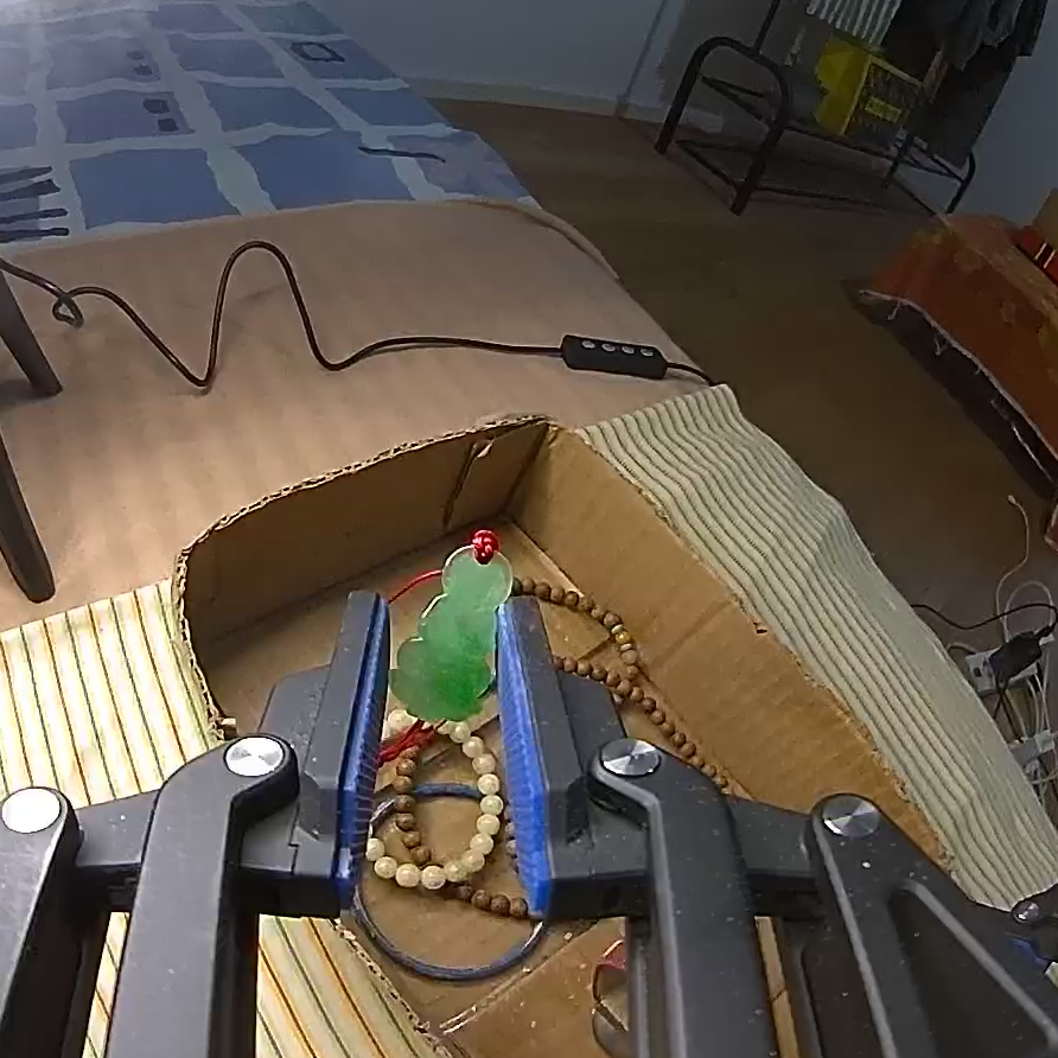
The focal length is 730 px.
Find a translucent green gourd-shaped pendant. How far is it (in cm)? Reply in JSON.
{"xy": [445, 676], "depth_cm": 11.3}
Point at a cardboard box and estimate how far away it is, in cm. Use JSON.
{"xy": [260, 585], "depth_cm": 25.0}
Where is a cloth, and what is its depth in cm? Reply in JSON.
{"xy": [979, 291], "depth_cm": 121.0}
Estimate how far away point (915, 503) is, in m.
1.008
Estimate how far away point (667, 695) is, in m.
0.280
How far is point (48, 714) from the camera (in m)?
0.217
